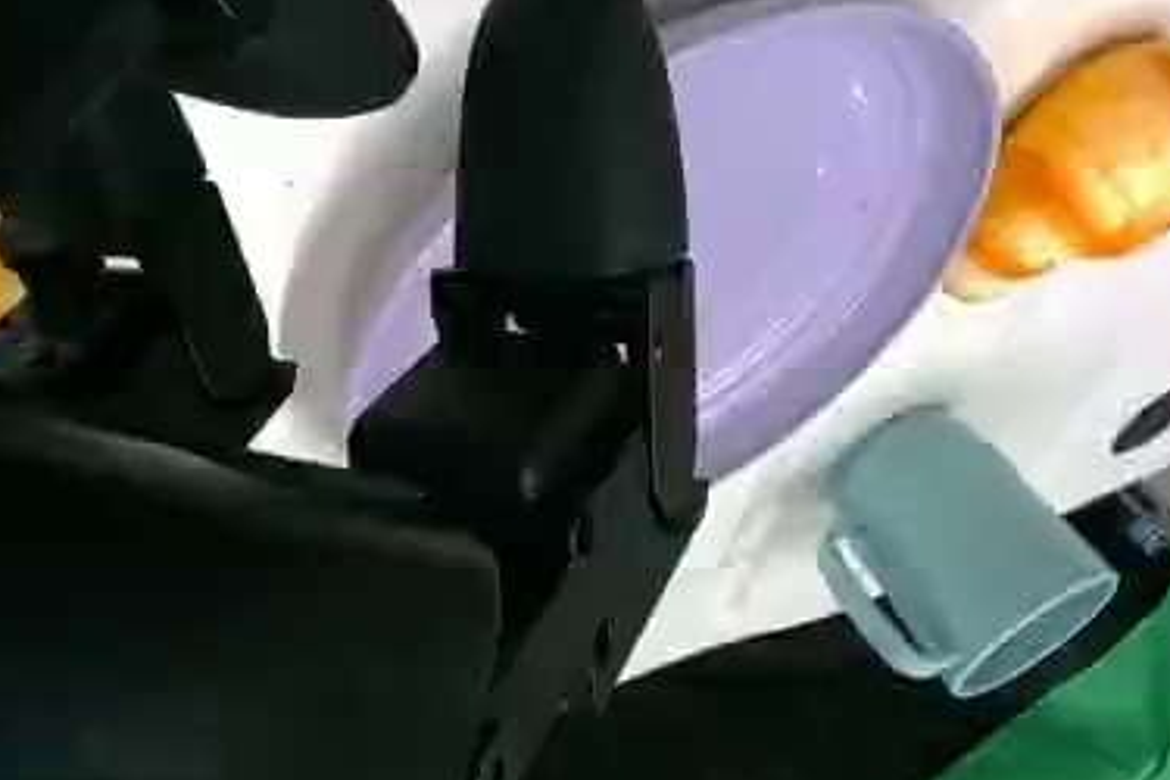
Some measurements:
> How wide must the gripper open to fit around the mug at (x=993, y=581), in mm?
110 mm
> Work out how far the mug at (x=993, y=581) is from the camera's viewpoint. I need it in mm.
444 mm
